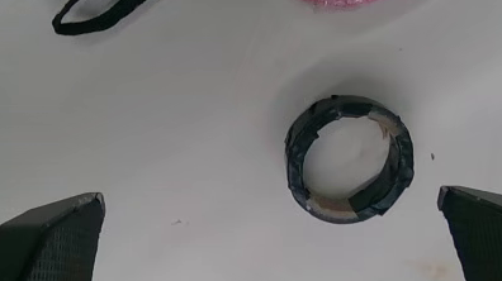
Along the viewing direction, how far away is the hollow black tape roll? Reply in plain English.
Approximately 17.0cm.
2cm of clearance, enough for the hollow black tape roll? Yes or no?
no
